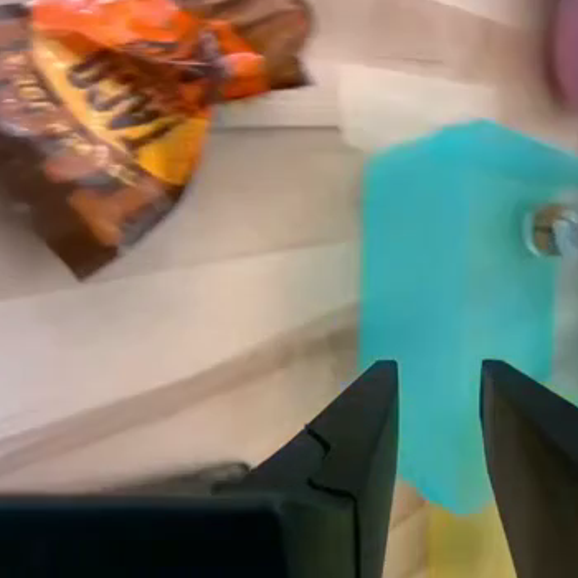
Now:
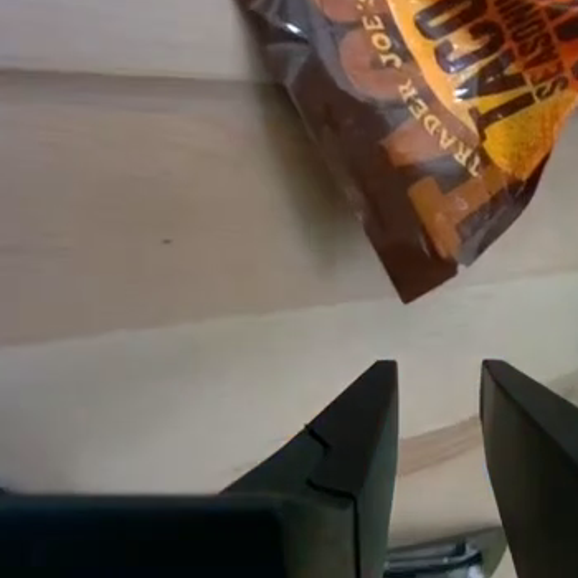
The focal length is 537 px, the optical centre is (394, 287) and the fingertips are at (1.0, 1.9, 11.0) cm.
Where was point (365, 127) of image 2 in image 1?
[22, 157]
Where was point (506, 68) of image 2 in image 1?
[146, 106]
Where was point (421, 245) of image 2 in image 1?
[85, 237]
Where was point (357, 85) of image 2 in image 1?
[9, 125]
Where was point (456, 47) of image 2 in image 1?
[102, 93]
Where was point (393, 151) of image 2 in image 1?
[50, 172]
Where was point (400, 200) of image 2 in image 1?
[60, 207]
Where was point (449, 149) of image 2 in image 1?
[102, 167]
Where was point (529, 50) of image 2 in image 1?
[162, 92]
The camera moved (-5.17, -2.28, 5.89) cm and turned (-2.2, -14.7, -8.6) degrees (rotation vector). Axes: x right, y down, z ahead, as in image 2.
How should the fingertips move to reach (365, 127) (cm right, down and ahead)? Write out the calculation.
Match in image 1: (22, 157)
Lens distortion: small
Without the rotation = (22, 157) rotated by (2.2, 14.7, 8.6) degrees = (217, 114)
Disparity in x = 217 - 365 = -148 px
Pixels from centre = 217 - 394 = -177 px
Depth = (focal length * move right - pixels from centre * move ahead) / disparity = (537 * (-5.17) - (-177) * 5.89) / (-148) = (-2776.29 - (-1042.53)) / (-148) = -1733.76 / (-148) = 11.7 cm
Right of the camera = (x - centre x) * depth / focal length = (365 - 394) * 11.7 / 537 = -0.6 cm
Down from the camera = (y - centre y) * depth / focal length = (127 - 287) * 11.7 / 537 = -3.5 cm
From the fingertips = (right, down, depth) - fingertips = (-0.6, -3.5, 11.7) - (1.0, 1.9, 11.0) = (-1.6, -5.4, 0.7) cm
Would the fingertips close on that exact spot? no
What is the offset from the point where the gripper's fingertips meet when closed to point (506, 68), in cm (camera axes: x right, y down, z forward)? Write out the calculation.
Match in image 1: (146, 106)
Lens distortion: small
Without the rotation = (146, 106) rotated by (2.2, 14.7, 8.6) degrees = (324, 74)
Disparity in x = 324 - 506 = -182 px
Pixels from centre = 324 - 394 = -70 px
Depth = (focal length * move right - pixels from centre * move ahead) / disparity = (537 * (-5.17) - (-70) * 5.89) / (-182) = (-2776.29 - (-412.3)) / (-182) = -2363.99 / (-182) = 13.0 cm
Right of the camera = (x - centre x) * depth / focal length = (506 - 394) * 13.0 / 537 = 2.7 cm
Down from the camera = (y - centre y) * depth / focal length = (68 - 287) * 13.0 / 537 = -5.3 cm
From the fingertips = (right, down, depth) - fingertips = (2.7, -5.3, 13.0) - (1.0, 1.9, 11.0) = (1.7, -7.2, 2.0) cm
Would the fingertips close on that exact spot? no
